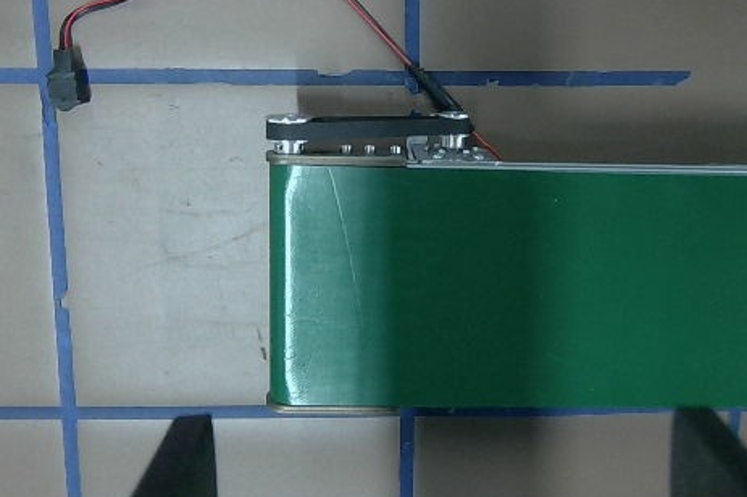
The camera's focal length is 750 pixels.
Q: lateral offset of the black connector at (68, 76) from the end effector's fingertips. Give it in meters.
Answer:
It's 0.210 meters left.
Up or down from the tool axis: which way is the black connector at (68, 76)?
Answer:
It's up in the gripper's frame.
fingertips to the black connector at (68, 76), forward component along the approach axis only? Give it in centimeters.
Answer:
Looks like 31.9 centimeters.
